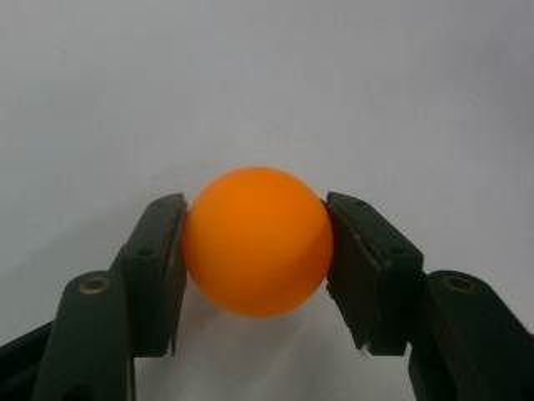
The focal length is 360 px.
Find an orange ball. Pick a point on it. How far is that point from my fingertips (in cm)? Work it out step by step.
Where the fingertips would meet: pixel (251, 224), depth: about 11.4 cm
Orange ball: pixel (257, 234), depth: about 7.0 cm
Forward = object depth - fingertip depth = 7.0 - 11.4 = -4.4 cm
Right of the fingertips: about -0.2 cm
Down from the fingertips: about -0.1 cm
Total distance = sqrt(forward^2 + right^2 + down^2) = sqrt((-4.4)^2 + (-0.2)^2 + (-0.1)^2) = 4.4 cm
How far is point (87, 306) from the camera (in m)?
0.062
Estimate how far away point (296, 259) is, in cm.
7.4
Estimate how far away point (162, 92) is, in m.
0.166
